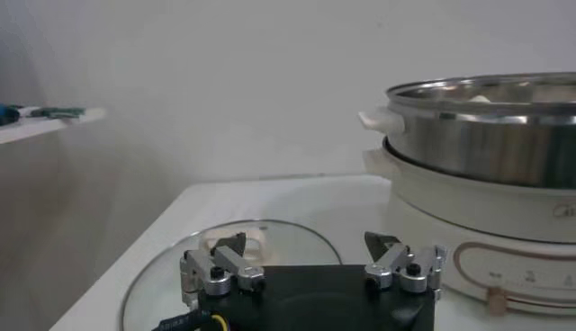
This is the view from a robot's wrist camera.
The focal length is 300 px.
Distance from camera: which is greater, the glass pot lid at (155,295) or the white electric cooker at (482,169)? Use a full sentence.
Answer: In terms of distance to the camera, between the glass pot lid at (155,295) and the white electric cooker at (482,169) the larger belongs to the glass pot lid.
